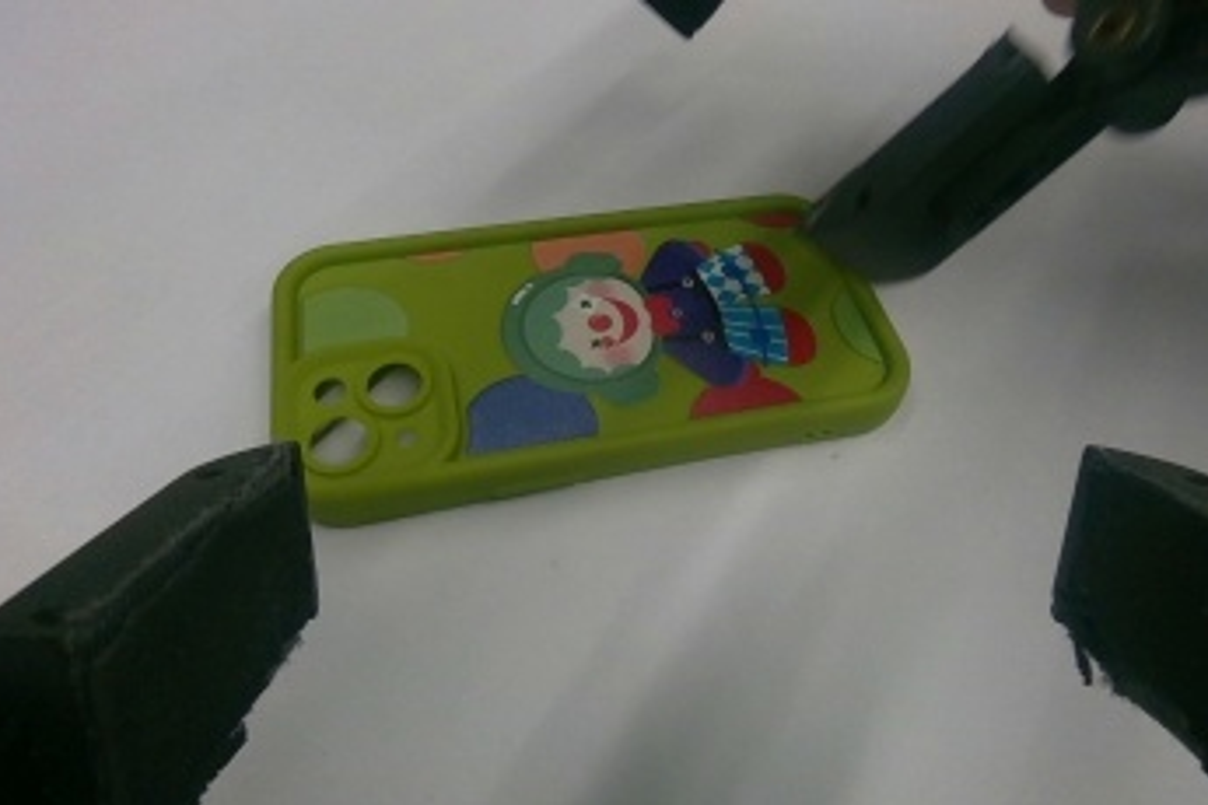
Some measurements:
> Roughly how long would you say the green phone case at (509, 358) is (centimeters)?
14.9
> depth from camera for the green phone case at (509, 358)
Give it in centimeters.
18.1
